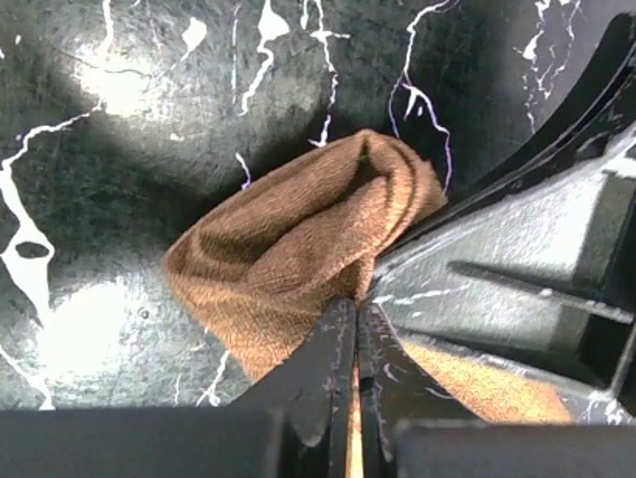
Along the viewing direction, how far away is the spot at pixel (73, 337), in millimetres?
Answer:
163 millimeters.
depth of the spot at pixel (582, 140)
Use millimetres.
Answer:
146 millimeters.
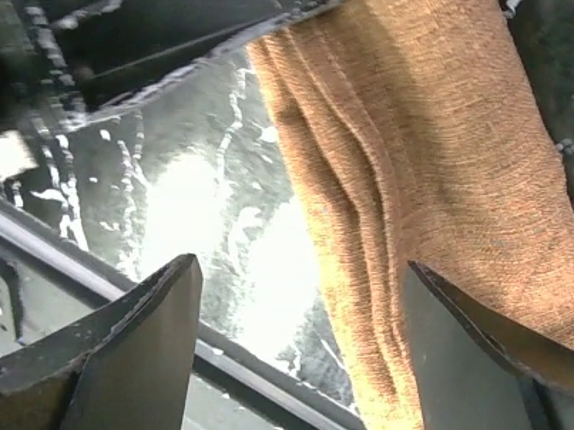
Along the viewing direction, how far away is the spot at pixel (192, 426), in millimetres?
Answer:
336 millimeters.
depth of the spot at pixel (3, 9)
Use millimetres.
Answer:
104 millimeters.
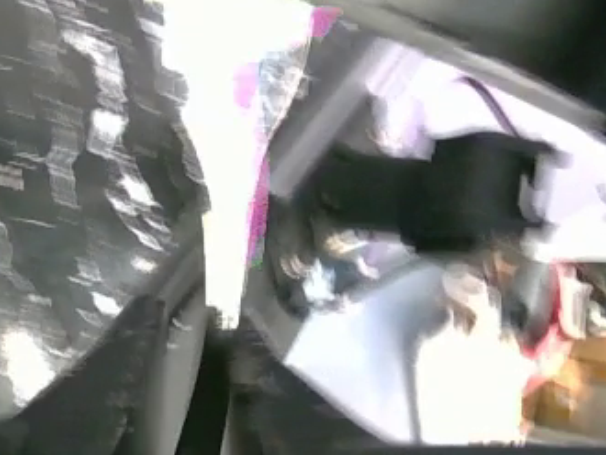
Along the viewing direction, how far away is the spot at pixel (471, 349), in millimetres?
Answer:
835 millimeters.
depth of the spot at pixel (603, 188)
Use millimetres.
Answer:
444 millimeters.
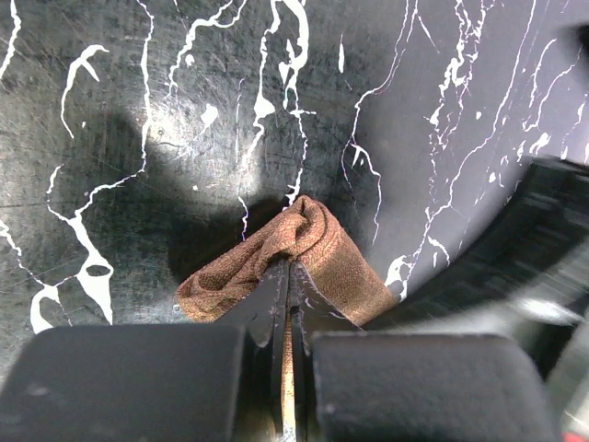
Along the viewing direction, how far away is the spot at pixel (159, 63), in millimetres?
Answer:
111 millimeters.
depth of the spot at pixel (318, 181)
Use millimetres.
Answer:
159 millimeters.
